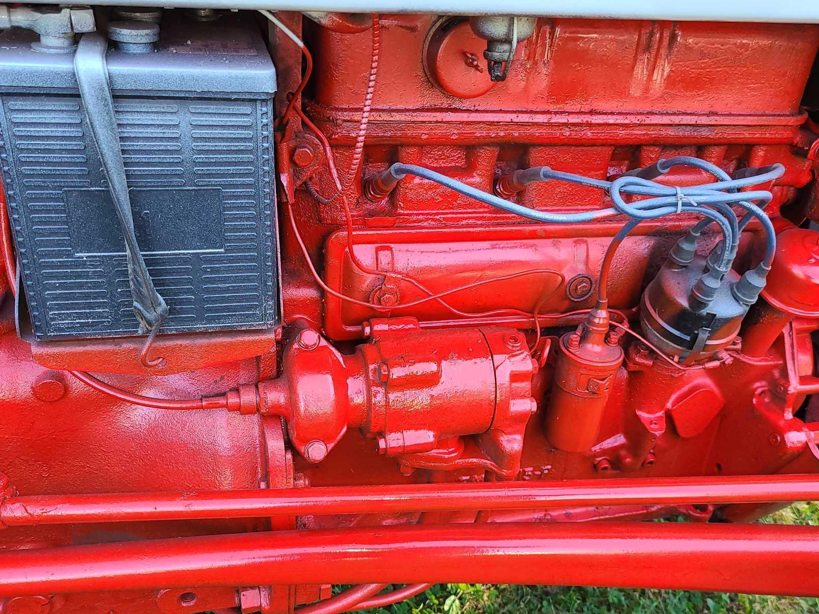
(1) Find the distance between the battery hold-down strap and the camera. In inches, please.
Solution: 25.5 inches
(2) Between the black and silver battery and the oil filler cap, which is further from where the shot was taken?
Solution: The oil filler cap
(3) For my depth test, please say which of the point at column 433, row 152 and the point at column 337, row 0 is the farther object.
Solution: The point at column 433, row 152
(4) What is the distance between the oil filler cap seen at column 807, row 272 and the battery hold-down strap seen at column 116, row 175, measured point to point in inches?
Solution: 24.9 inches
(5) Has the point at column 171, row 503 got more than 20 inches of space between it and the camera? Return a boolean.
Solution: True
(6) the depth at the point at column 418, row 389 in inches?
Solution: 33.8 inches
(7) Please compute the straight-line distance between the black and silver battery seen at column 166, row 178 and the point at column 171, row 503. In inches, please.
Solution: 10.9 inches
